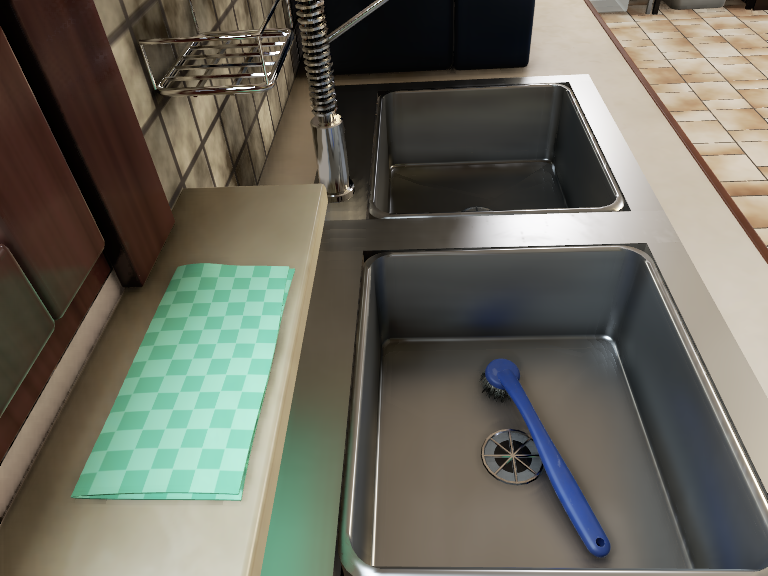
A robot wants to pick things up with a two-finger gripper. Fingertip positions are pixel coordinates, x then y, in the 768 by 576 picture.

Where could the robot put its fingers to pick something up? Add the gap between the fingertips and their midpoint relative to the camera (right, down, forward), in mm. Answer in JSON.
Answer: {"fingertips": [[526, 459], [558, 447]], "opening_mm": 41, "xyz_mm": [177, 186, 656]}

